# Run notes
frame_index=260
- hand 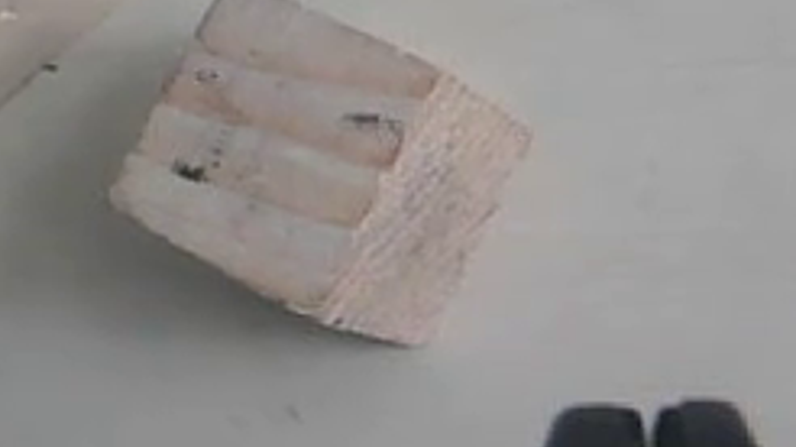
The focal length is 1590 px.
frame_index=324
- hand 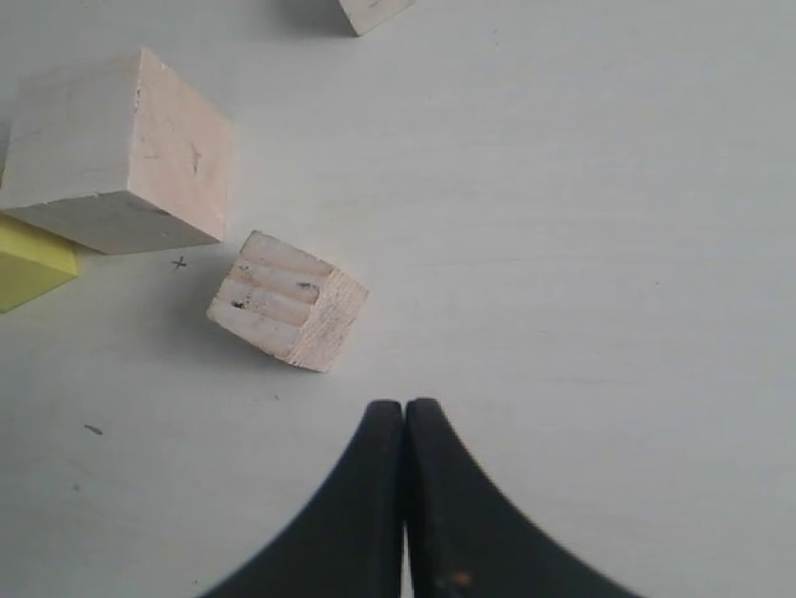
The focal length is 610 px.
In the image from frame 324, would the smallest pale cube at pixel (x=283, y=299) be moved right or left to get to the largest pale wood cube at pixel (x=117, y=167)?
Left.
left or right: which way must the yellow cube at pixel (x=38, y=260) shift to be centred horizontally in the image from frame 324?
Right.
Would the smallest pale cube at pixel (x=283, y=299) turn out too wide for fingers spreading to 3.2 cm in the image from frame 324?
Yes.
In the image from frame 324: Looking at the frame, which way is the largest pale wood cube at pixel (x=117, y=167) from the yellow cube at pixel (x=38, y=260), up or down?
Up.
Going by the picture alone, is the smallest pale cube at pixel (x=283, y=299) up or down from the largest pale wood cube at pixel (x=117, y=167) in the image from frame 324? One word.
Down.
